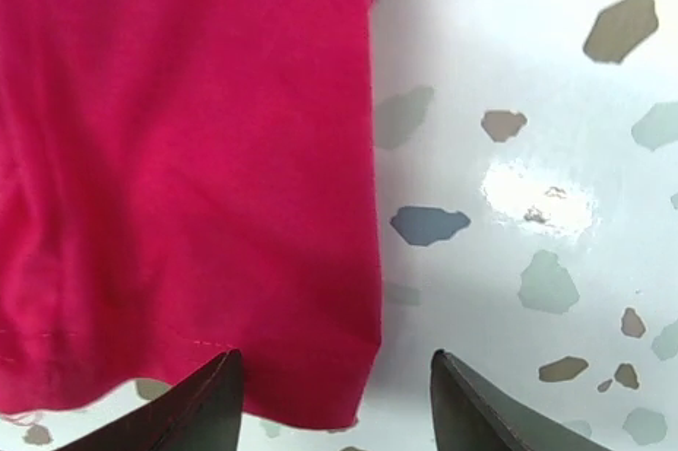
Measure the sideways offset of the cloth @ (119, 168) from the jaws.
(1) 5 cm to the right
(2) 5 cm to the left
(2)
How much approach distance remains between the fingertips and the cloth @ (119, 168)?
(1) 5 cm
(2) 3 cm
(2)
